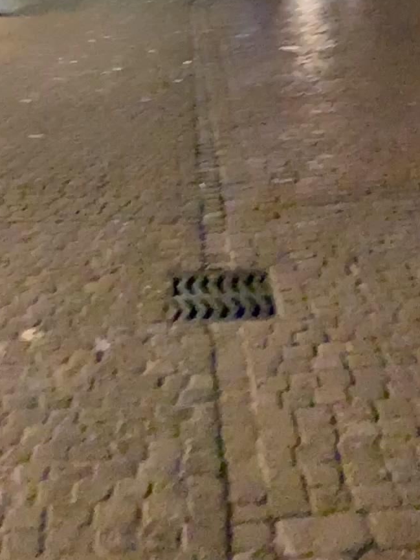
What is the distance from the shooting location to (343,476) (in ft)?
8.26

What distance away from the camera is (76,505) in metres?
2.42

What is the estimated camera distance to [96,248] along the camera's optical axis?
13.9 feet

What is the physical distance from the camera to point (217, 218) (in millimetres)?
4528

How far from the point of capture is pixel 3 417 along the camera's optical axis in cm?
285

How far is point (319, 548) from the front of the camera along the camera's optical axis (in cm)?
225

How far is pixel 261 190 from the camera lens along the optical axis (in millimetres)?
4904

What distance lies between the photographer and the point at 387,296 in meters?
3.60

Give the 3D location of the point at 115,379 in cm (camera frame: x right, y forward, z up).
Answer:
(-28, 309, -30)

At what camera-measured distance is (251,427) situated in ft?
9.09
